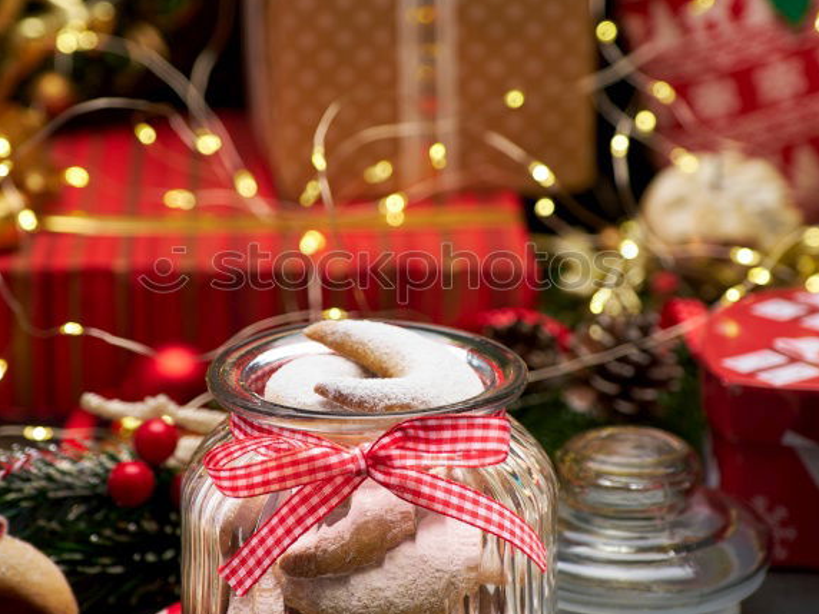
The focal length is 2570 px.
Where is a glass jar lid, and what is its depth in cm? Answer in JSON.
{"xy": [647, 544], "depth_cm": 81.1}
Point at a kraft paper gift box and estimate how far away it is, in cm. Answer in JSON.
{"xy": [420, 22], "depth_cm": 104.2}
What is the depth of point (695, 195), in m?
1.08
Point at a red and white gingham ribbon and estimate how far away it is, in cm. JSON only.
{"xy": [352, 468], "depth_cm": 72.8}
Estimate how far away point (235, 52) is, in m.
1.22
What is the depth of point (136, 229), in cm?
102.6
